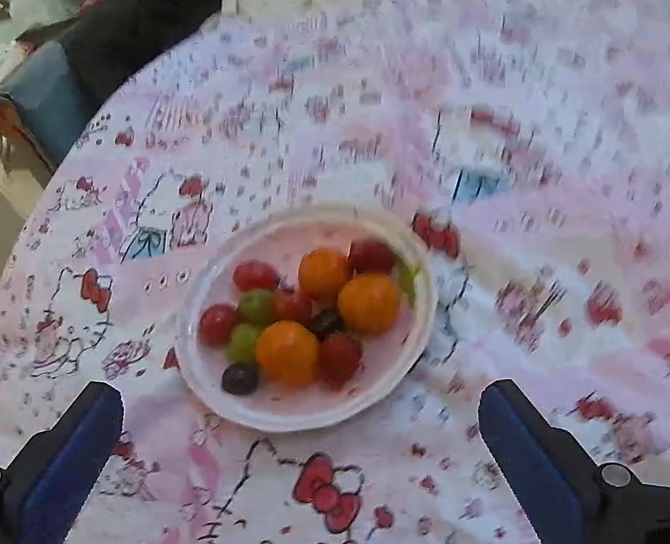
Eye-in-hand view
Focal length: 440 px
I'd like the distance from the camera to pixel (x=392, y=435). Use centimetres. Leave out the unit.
25.5
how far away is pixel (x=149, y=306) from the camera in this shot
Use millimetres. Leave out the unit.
368
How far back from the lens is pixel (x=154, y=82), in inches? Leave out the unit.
22.6
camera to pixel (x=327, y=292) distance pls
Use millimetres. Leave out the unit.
317
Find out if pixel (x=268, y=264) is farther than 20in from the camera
No
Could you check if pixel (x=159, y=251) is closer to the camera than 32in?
Yes
